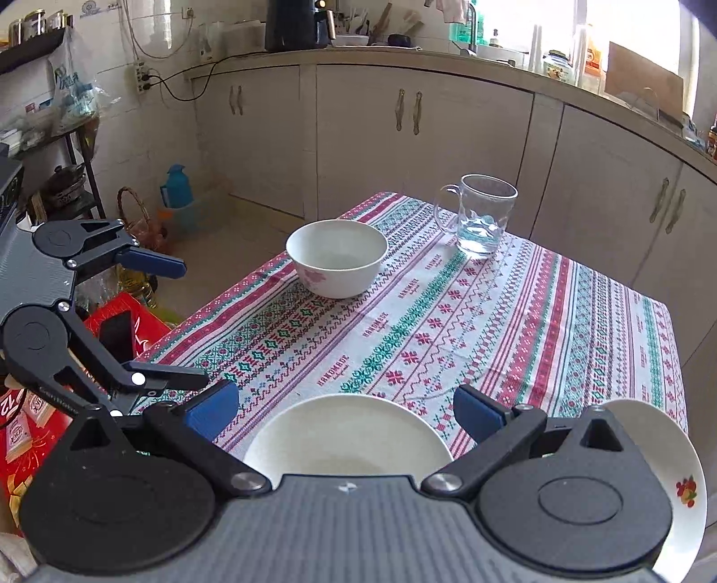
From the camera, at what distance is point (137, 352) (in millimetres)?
470

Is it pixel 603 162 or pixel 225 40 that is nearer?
pixel 603 162

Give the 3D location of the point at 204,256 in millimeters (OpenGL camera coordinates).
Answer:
(-649, 236, -1419)

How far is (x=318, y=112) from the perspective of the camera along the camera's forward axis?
1.083 metres

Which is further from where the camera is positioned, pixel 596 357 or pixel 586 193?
pixel 586 193

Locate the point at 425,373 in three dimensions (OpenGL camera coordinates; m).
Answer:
(0.071, -0.059, -0.292)

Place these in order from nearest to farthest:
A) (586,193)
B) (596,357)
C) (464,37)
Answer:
(596,357) → (586,193) → (464,37)

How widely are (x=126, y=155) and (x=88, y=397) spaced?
163.5 cm

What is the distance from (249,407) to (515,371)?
24.5 cm

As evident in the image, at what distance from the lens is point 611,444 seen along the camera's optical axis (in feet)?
0.205

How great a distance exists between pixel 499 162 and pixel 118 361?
1036 millimetres

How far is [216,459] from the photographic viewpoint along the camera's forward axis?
0.064 meters

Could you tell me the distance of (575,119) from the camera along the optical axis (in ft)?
2.040

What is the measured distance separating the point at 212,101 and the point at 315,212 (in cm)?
81.4

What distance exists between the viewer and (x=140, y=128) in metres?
1.216

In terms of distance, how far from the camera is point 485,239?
41.4 cm

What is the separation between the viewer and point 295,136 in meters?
1.203

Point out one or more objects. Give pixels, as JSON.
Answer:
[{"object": "plate", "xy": [681, 471]}]
